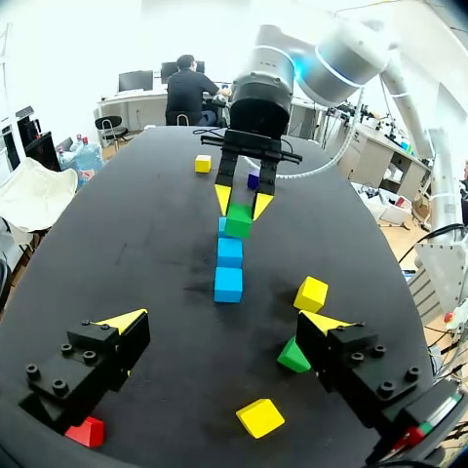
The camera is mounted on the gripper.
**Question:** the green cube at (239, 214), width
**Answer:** approximately 0.031 m

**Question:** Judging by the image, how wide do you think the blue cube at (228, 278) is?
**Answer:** approximately 0.030 m

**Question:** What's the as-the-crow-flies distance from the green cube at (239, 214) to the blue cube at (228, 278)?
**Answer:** approximately 0.078 m

